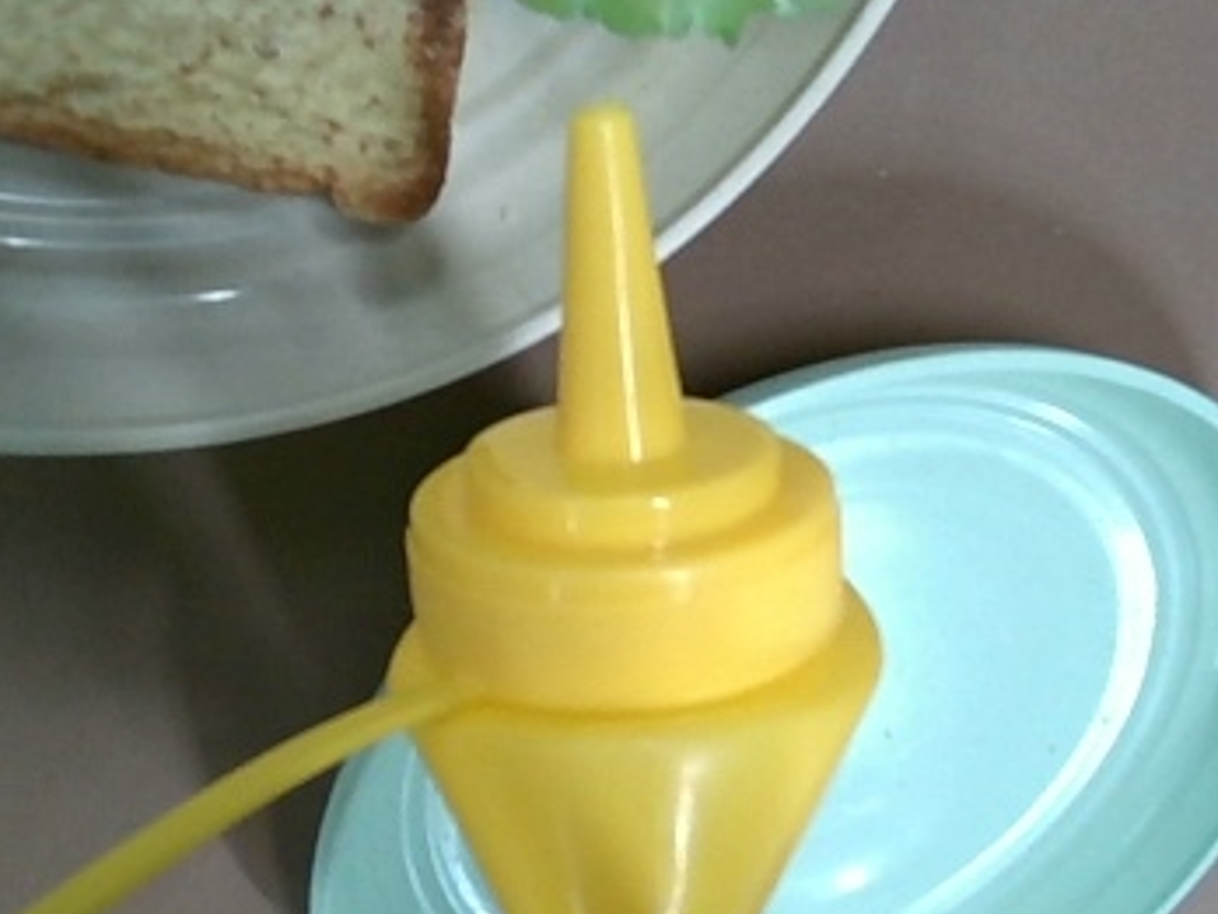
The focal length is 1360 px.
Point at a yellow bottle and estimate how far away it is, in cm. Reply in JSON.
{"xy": [631, 597], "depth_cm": 10.1}
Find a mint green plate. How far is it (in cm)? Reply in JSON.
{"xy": [1083, 562], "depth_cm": 26.1}
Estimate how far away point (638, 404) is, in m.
0.106
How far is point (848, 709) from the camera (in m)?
0.112
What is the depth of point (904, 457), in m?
0.227
